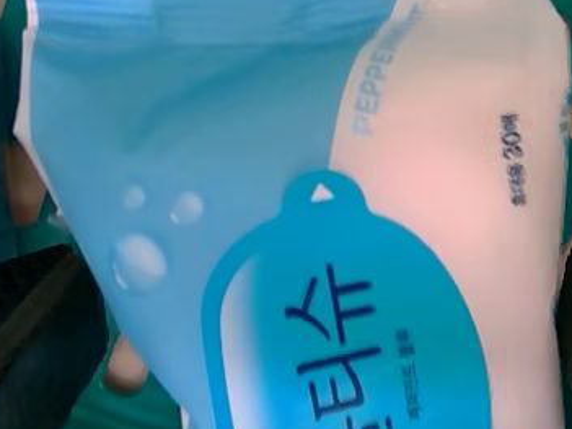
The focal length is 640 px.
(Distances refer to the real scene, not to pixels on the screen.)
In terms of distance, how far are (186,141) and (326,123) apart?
2.1 cm

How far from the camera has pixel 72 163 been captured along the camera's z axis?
0.323 ft

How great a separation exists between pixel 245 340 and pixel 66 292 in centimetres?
3.1

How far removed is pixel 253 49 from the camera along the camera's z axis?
103 mm

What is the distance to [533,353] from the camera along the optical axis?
105 mm

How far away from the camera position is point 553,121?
0.095 meters

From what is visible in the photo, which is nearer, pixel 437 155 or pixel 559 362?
pixel 437 155

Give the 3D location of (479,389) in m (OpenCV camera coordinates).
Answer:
(0.033, 0.030, 0.104)

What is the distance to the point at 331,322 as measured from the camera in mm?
98

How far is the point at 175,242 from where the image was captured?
9.7 centimetres

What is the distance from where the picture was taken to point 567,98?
9.7cm

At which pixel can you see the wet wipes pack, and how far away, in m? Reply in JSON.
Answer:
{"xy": [343, 317], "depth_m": 0.097}

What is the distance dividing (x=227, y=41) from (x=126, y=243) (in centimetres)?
3.6

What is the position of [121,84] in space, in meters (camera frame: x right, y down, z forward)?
(-0.025, -0.020, 0.100)

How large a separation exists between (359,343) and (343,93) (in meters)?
0.038

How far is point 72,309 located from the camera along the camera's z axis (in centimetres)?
11.0
